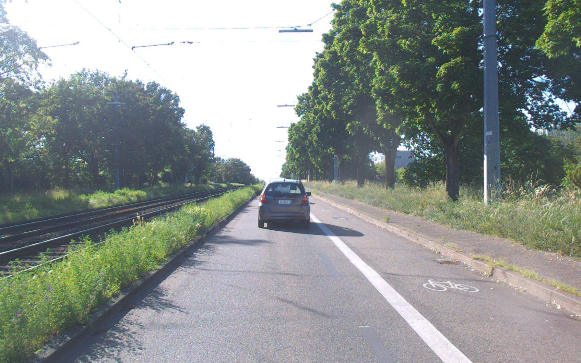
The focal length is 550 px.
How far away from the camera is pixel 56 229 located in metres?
18.1

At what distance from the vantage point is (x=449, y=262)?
10.6 m

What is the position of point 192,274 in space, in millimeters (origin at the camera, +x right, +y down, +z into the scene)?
(-1553, 1413, 8796)

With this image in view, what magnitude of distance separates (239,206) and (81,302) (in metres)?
22.3

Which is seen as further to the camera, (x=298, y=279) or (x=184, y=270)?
(x=184, y=270)

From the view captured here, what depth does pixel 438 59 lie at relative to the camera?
68.4 ft

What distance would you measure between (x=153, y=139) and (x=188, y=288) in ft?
220

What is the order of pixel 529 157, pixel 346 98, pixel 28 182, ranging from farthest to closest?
pixel 529 157, pixel 28 182, pixel 346 98

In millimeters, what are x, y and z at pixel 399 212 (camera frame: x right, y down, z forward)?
(4550, 1213, 23210)

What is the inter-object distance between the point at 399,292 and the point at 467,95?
573 inches

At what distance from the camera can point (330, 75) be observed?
31.7m

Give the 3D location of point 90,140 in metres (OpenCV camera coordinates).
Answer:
(-25.31, -5.01, 69.93)

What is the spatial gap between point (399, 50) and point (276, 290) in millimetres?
17514

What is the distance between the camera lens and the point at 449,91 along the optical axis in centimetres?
1947

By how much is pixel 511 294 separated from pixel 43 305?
19.5 ft

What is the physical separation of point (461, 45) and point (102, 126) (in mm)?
50284

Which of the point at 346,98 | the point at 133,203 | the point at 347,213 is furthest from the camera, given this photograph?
the point at 133,203

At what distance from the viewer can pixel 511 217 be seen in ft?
43.7

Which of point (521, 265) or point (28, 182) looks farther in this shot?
point (28, 182)

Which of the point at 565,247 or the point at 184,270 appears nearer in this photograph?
the point at 184,270

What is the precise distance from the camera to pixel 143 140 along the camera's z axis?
219 feet

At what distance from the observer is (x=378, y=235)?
15.4 meters

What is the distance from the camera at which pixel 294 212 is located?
16700mm
